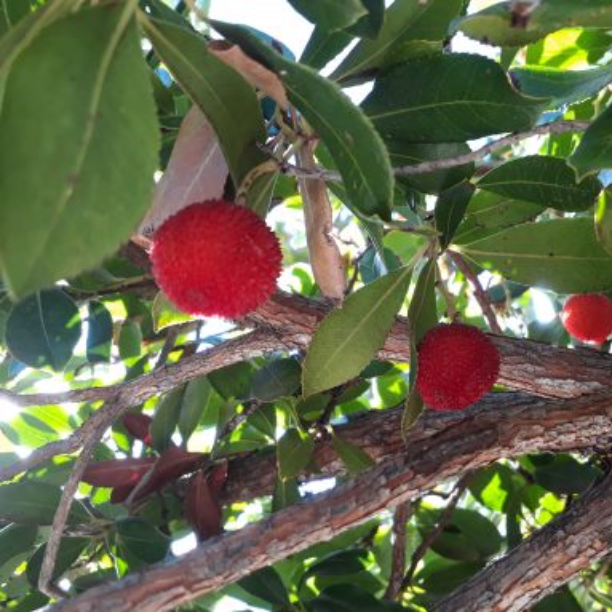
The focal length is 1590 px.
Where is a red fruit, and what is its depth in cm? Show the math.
Pixel: (216, 259)
Edge pixels: (154, 248), (278, 270)
Apparent span = sqrt((278 - 154)^2 + (270 - 248)^2) = 126 px
Real span ≈ 2.7 cm
Distance from the camera = focal length * real span / apparent span = 1590 * 2.7 / 126 = 34.1 cm
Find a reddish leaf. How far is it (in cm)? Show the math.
Pixel: (170, 468)
Edge pixels: (135, 499), (205, 453)
Apparent span = sqrt((205 - 135)^2 + (499 - 453)^2) = 84 px
Real span ≈ 2.7 cm
Distance from the camera = focal length * real span / apparent span = 1590 * 2.7 / 84 = 51.1 cm
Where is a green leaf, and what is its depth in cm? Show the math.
Pixel: (329, 125)
Edge pixels: (222, 23), (392, 198)
Apparent span = sqrt((392 - 222)^2 + (198 - 23)^2) = 244 px
Real span ≈ 5.1 cm
Distance from the camera = focal length * real span / apparent span = 1590 * 5.1 / 244 = 33.2 cm
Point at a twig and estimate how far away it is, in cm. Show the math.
Pixel: (69, 496)
Edge pixels: (40, 590), (106, 405)
Apparent span = sqrt((106 - 40)^2 + (590 - 405)^2) = 196 px
Real span ≈ 5.4 cm
Distance from the camera = focal length * real span / apparent span = 1590 * 5.4 / 196 = 43.8 cm
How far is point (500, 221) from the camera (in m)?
0.431
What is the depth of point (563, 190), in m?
0.396
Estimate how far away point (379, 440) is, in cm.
49.4
